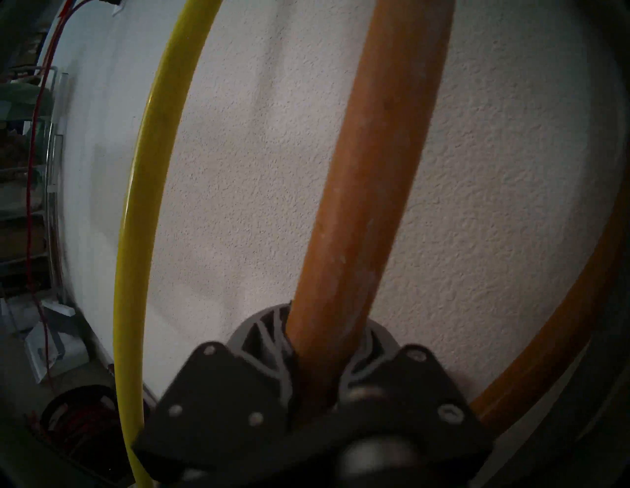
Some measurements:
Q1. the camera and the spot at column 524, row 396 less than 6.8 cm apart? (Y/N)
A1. N

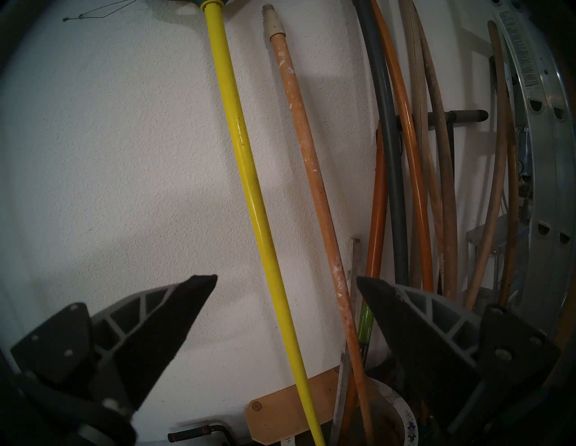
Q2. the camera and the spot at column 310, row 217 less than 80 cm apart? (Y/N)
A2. Y

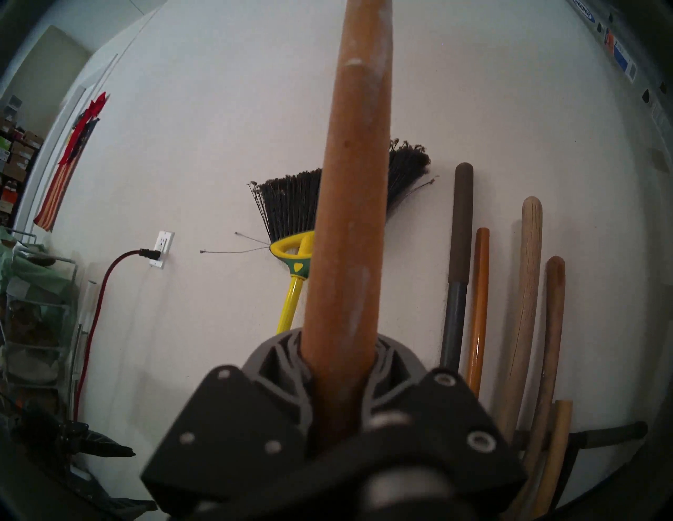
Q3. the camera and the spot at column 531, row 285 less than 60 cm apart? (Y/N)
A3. Y

